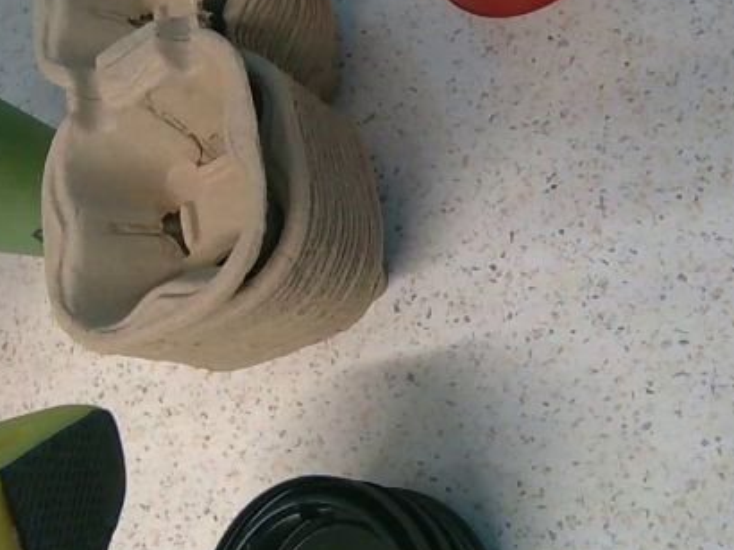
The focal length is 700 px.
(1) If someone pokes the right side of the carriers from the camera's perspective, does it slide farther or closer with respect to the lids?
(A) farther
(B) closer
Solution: (A) farther
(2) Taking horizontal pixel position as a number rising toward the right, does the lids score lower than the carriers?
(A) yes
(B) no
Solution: (B) no
